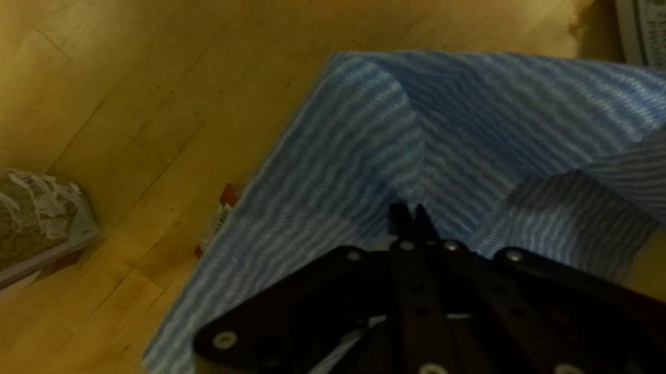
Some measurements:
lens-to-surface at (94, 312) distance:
0.25 metres.
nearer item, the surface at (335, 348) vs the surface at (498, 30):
The surface at (335, 348).
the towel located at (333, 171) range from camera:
0.17 metres.
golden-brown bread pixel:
Can't see any golden-brown bread.
